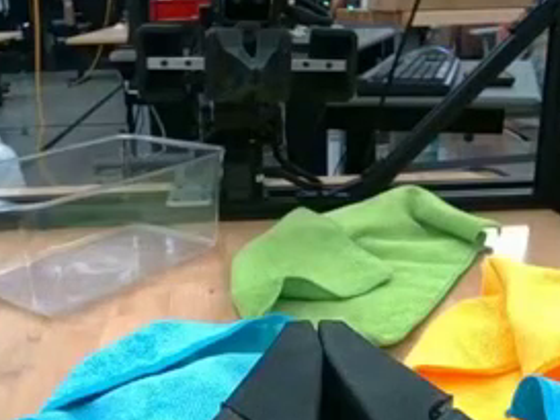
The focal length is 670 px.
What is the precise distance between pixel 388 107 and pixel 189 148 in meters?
0.536

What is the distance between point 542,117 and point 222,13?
39.2 centimetres

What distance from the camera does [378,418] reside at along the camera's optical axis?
0.072 metres

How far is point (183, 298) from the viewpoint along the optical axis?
0.573 metres

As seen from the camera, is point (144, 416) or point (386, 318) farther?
point (386, 318)

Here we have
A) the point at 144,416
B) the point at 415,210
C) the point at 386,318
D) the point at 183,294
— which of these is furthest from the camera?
the point at 415,210

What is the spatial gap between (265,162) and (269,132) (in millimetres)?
93

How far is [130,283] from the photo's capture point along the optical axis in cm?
59.4

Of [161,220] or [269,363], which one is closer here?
[269,363]

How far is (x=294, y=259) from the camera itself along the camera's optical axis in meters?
0.585

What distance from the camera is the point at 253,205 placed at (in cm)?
77.1

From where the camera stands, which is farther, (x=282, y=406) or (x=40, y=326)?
(x=40, y=326)

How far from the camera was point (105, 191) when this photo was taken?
1.832 feet

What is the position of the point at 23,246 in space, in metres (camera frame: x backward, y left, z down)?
(-0.516, 0.203, 0.029)

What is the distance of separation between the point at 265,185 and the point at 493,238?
10.66 inches

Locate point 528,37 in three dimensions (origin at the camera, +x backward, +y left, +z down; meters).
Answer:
(-0.728, -0.263, -0.182)

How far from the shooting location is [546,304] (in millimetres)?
436

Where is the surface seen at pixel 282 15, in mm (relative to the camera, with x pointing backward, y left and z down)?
(-613, -1, -175)

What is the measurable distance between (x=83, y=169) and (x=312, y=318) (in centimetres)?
33.8

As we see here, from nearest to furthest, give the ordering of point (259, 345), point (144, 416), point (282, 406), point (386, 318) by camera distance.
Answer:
point (282, 406)
point (144, 416)
point (259, 345)
point (386, 318)

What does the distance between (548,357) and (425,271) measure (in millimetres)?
218

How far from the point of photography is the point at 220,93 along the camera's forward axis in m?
0.568

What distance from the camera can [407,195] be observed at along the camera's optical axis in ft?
2.284
